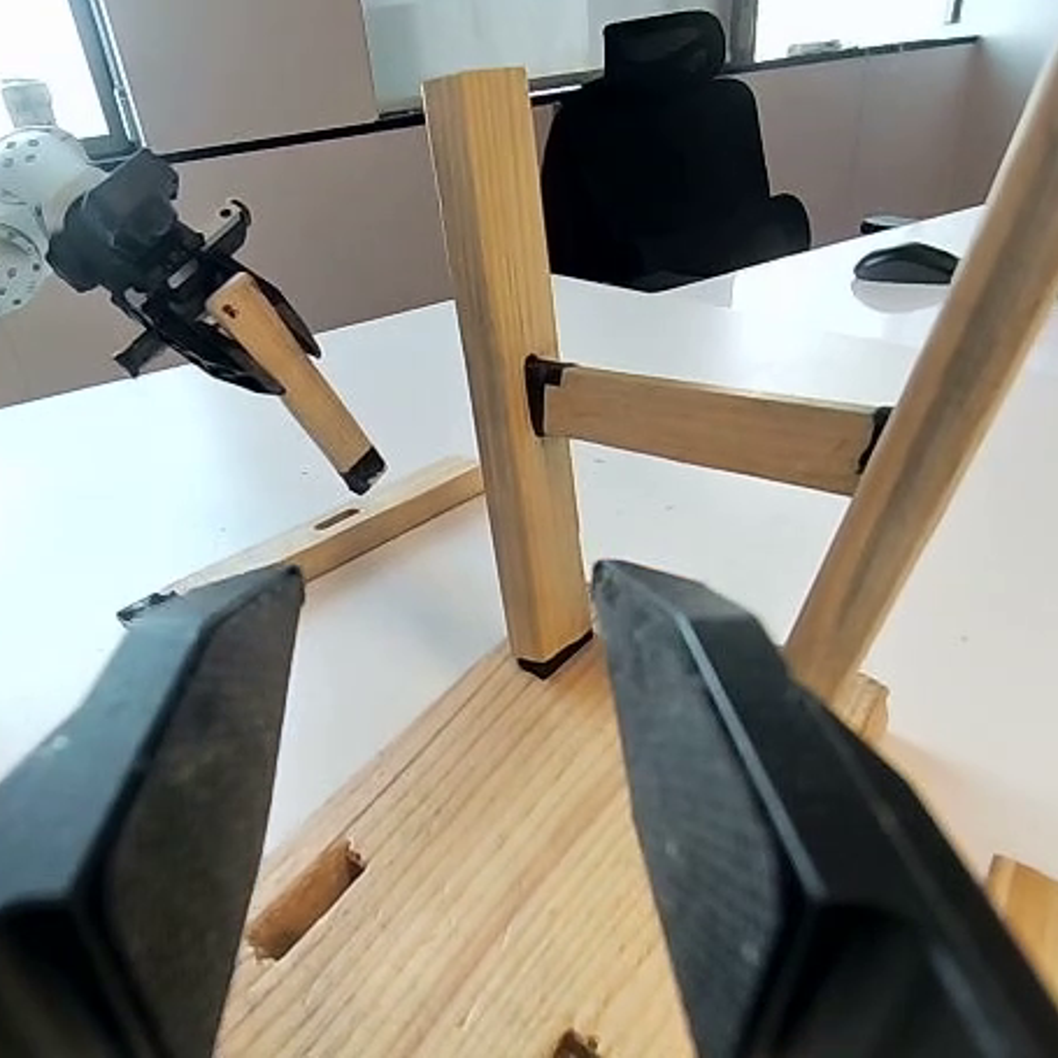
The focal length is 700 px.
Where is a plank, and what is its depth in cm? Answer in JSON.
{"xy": [477, 115], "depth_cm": 20.4}
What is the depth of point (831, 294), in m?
0.722
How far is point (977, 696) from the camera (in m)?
0.271
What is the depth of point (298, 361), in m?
0.346
